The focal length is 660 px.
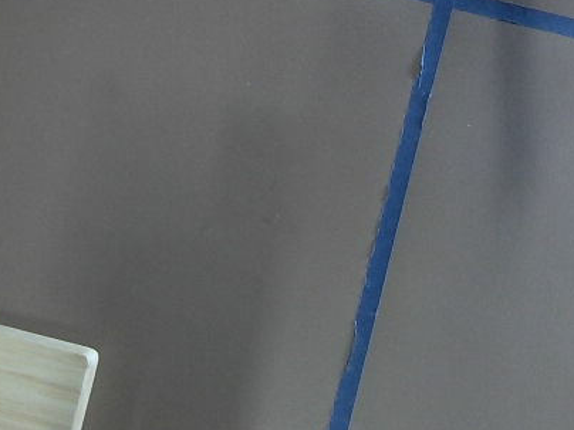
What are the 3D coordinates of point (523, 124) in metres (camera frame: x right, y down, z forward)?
(0.127, -0.049, 0.347)

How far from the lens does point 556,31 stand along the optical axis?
346 millimetres

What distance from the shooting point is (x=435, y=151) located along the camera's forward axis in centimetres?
34.9

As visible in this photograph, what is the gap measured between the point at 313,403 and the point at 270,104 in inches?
6.32

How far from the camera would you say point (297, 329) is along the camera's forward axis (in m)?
0.352

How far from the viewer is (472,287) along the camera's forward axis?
0.348 m

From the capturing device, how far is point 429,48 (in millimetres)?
348

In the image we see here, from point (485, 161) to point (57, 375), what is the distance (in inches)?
9.87

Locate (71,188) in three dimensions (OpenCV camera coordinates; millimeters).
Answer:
(-116, -15, 356)

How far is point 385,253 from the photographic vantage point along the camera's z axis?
35.0 centimetres

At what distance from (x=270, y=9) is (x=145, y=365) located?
7.97 inches

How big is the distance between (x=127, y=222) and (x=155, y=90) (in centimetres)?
7.3

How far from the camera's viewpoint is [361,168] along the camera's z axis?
35.0 centimetres

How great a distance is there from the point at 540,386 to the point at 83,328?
243mm

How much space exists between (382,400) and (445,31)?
0.200 meters

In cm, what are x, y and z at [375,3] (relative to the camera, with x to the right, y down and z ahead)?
(4.8, -11.6, 35.0)

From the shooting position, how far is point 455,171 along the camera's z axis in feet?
1.143

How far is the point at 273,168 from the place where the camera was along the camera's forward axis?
13.86 inches
